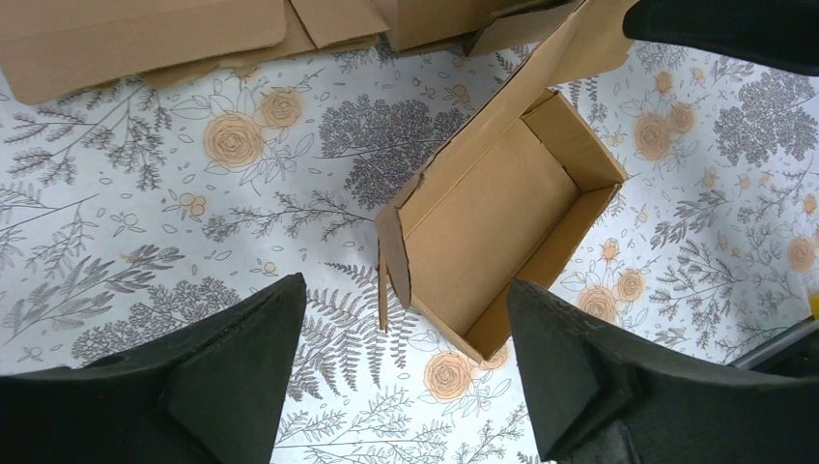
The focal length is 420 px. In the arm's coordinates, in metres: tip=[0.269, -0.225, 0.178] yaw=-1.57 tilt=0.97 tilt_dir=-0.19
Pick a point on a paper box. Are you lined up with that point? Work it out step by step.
Paper box: pixel (485, 24)
Where the gripper would land if lowered vertically: (346, 276)
Offset right in the image ≈ 0.085 m
Offset up in the image ≈ 0.176 m
Image right, in the arm's axes = (cos(yaw), sin(yaw)) = (cos(-1.57), sin(-1.57)) = (0.001, -1.000)
Image up, in the arm's axes = (-sin(yaw), cos(yaw)) = (1.000, 0.001)
Move = offset right * image right + offset up * image up = 0.085 * (0.001, -1.000) + 0.176 * (1.000, 0.001) = (0.176, -0.085) m
New position = tip + move = (0.269, -0.225) + (0.176, -0.085) = (0.445, -0.310) m
Distance to move = sqrt(0.176^2 + (-0.085)^2) = 0.195 m
Lined up (within 0.02 m)? 0.195 >= 0.02, so no
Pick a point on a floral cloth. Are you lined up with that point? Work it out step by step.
Floral cloth: pixel (203, 188)
Where the gripper would land if lowered vertically: (346, 276)
Offset right in the image ≈ -0.101 m
Offset up in the image ≈ 0.062 m
Image right, in the arm's axes = (cos(yaw), sin(yaw)) = (cos(-1.57), sin(-1.57)) = (0.001, -1.000)
Image up, in the arm's axes = (-sin(yaw), cos(yaw)) = (1.000, 0.001)
Move = offset right * image right + offset up * image up = -0.101 * (0.001, -1.000) + 0.062 * (1.000, 0.001) = (0.062, 0.101) m
New position = tip + move = (0.269, -0.225) + (0.062, 0.101) = (0.331, -0.124) m
Distance to move = sqrt(0.062^2 + 0.101^2) = 0.119 m
Lined up (within 0.02 m)? 0.119 >= 0.02, so no
